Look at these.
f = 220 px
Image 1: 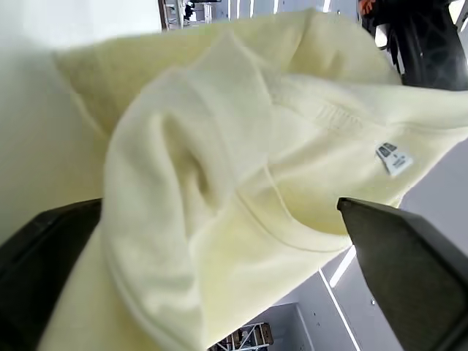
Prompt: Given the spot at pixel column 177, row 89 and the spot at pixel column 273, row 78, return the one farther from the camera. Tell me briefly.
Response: That's the spot at pixel column 273, row 78.

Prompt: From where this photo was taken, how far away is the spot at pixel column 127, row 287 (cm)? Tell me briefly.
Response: Maybe 6.1 cm.

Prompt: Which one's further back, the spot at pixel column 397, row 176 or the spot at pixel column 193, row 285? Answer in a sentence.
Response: The farther one is the spot at pixel column 397, row 176.

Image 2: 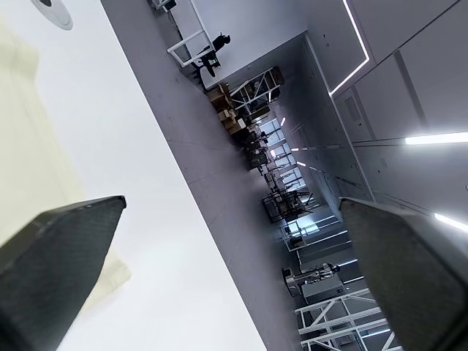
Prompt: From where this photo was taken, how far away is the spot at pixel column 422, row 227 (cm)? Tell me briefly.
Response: 5.8 cm.

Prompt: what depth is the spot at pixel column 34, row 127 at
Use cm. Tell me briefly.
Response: The depth is 18.8 cm.

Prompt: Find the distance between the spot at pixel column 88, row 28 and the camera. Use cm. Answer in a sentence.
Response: The camera is 31.8 cm from the spot at pixel column 88, row 28.

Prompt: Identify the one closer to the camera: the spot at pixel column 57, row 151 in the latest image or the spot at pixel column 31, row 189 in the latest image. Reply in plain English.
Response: The spot at pixel column 31, row 189 in the latest image.

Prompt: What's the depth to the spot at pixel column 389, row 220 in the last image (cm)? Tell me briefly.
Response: Close to 6.5 cm.

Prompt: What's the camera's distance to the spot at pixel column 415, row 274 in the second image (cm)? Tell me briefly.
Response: Looks like 5.8 cm.

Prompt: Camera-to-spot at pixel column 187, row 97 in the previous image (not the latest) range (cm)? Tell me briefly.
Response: It's about 7.3 cm away.

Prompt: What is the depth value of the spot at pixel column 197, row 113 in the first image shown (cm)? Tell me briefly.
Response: The depth is 7.1 cm.

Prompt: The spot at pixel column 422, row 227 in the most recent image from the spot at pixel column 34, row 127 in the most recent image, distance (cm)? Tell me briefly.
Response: Around 26.2 cm, point to point.

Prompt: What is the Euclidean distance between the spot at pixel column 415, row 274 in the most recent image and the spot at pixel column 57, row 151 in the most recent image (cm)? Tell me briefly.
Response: I get 25.6 cm.

